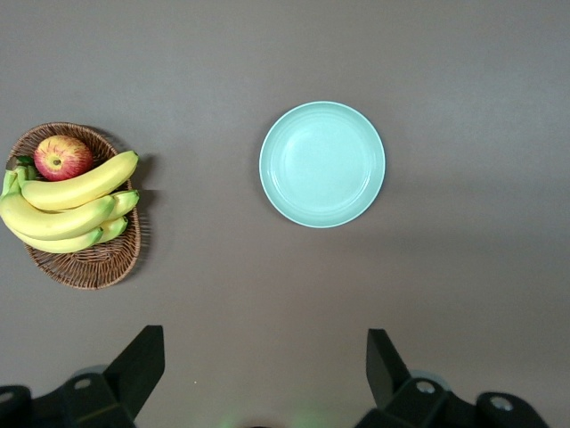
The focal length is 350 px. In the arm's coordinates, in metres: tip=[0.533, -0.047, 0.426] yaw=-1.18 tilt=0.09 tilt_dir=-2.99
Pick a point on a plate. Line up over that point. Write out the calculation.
Plate: at (322, 165)
Going straight down, the gripper lands at: (286, 212)
Error right in the image ≈ 0.060 m
Error up in the image ≈ 0.074 m
Image right, in the arm's axes = (cos(yaw), sin(yaw)) = (cos(-1.18), sin(-1.18)) = (0.381, -0.925)
Image up, in the arm's axes = (-sin(yaw), cos(yaw)) = (0.925, 0.381)
Move = error right * image right + error up * image up = 0.060 * (0.381, -0.925) + 0.074 * (0.925, 0.381) = (0.091, -0.027) m
New position = tip + move = (0.533, -0.047) + (0.091, -0.027) = (0.624, -0.074) m
Distance to move = sqrt(0.091^2 + (-0.027)^2) = 0.095 m
Already lined up (within 0.02 m)? 0.095 >= 0.02, so no
